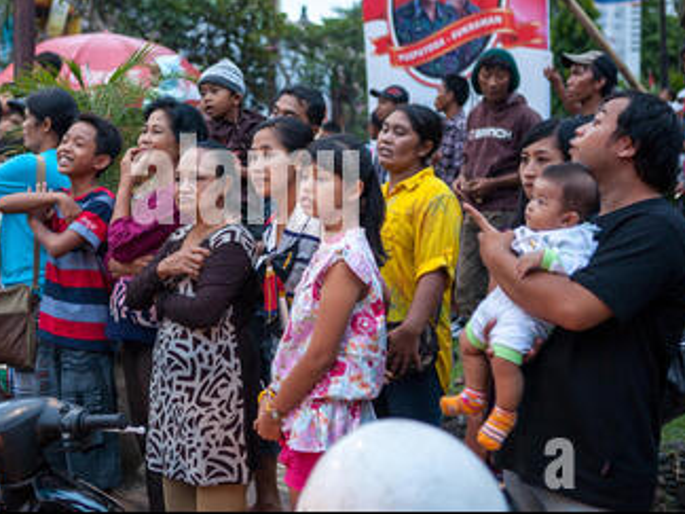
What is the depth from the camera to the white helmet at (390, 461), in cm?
166.5
